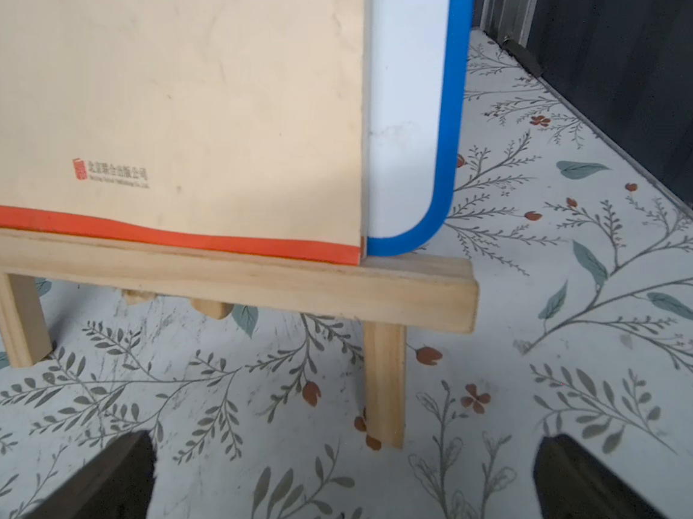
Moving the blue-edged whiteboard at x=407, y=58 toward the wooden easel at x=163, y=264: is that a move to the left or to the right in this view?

Left.

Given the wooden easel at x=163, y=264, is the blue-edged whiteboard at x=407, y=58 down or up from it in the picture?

Up.

